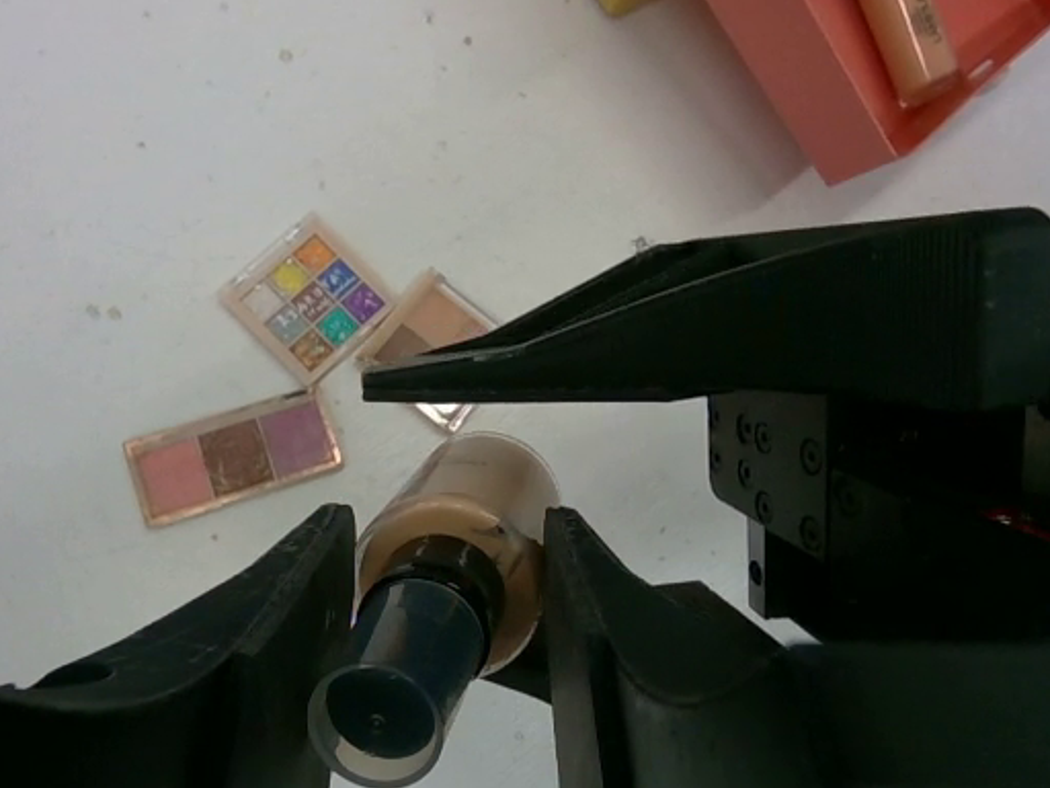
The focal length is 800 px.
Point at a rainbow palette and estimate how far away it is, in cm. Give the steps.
Location: (308, 298)
Endpoints: (264, 254), (357, 350)
Size in the image = √((357 − 264)² + (350 − 254)²) = 134 px
True size ≈ 7.3 cm
Depth = focal length × true size / size in the image = 800 × 7.3 / 134 = 43.6 cm
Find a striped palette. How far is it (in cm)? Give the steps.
Location: (234, 458)
Endpoints: (136, 487), (329, 426)
Size in the image = √((329 − 136)² + (487 − 426)²) = 202 px
True size ≈ 10.3 cm
Depth = focal length × true size / size in the image = 800 × 10.3 / 202 = 40.8 cm
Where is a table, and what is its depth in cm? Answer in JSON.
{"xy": [62, 181], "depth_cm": 43.3}
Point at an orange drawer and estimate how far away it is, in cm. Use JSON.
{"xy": [780, 58], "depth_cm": 41.1}
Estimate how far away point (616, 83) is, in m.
0.488
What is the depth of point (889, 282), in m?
0.099
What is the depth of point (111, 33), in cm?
45.1
